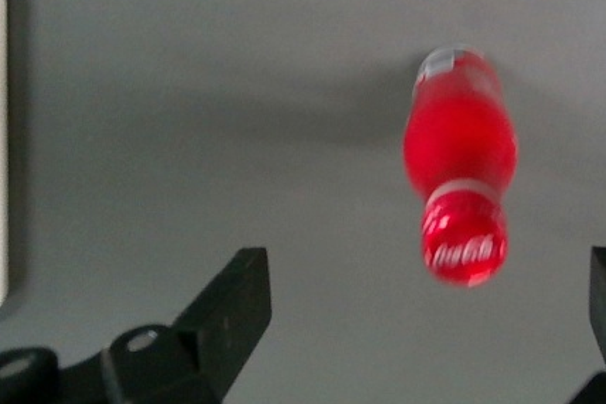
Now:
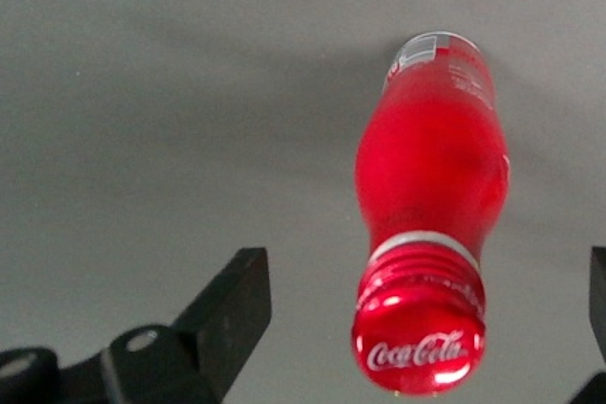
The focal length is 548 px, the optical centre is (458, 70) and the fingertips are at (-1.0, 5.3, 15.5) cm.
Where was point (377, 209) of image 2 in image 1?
[424, 174]
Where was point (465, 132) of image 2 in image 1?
[482, 120]
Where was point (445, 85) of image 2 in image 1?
[465, 87]
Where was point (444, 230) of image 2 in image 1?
[476, 177]
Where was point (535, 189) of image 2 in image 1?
[538, 174]
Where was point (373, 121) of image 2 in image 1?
[412, 116]
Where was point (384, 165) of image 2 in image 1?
[426, 145]
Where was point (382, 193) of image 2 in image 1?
[428, 163]
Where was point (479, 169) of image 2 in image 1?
[494, 144]
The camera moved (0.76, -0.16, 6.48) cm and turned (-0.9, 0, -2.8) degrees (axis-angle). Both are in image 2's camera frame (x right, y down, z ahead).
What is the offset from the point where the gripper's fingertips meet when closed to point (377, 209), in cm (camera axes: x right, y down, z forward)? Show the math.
In image 1: (424, 174)
Lens distortion: small
Without the rotation = (424, 174) rotated by (0.9, 0, 2.8) degrees = (419, 163)
Parallax in y = 163 - 209 = -46 px
Pixels from centre = 163 - 70 = 93 px
Depth = (focal length × move down - pixels from centre × move ahead) / parallax = (548 × (-0.16) - 93 × 6.48) / (-46) = (-87.68 - 602.64) / (-46) = -690.32 / (-46) = 15.0 cm
Right of the camera = (x - centre x) × depth / focal length = (377 - 458) × 15.0 / 548 = -2.2 cm
Down from the camera = (y - centre y) × depth / focal length = (209 - 70) × 15.0 / 548 = 3.8 cm
From the fingertips = (right, down, depth) - fingertips = (-2.2, 3.8, 15.0) - (-1.0, 5.3, 15.5) = (-1.2, -1.5, -0.5) cm
Would the fingertips close on that exact spot? maybe
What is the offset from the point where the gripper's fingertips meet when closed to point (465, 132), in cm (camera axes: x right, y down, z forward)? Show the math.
In image 1: (482, 120)
Lens distortion: small
Without the rotation = (482, 120) rotated by (0.9, 0, 2.8) degrees = (480, 112)
Parallax in y = 112 - 132 = -20 px
Pixels from centre = 112 - 70 = 42 px
Depth = (focal length × move down - pixels from centre × move ahead) / parallax = (548 × (-0.16) - 42 × 6.48) / (-20) = (-87.68 - 272.16) / (-20) = -359.84 / (-20) = 18.0 cm
Right of the camera = (x - centre x) × depth / focal length = (465 - 458) × 18.0 / 548 = 0.2 cm
Down from the camera = (y - centre y) × depth / focal length = (132 - 70) × 18.0 / 548 = 2.0 cm
From the fingertips = (right, down, depth) - fingertips = (0.2, 2.0, 18.0) - (-1.0, 5.3, 15.5) = (1.2, -3.3, 2.5) cm
Would the fingertips close on that exact spot? no
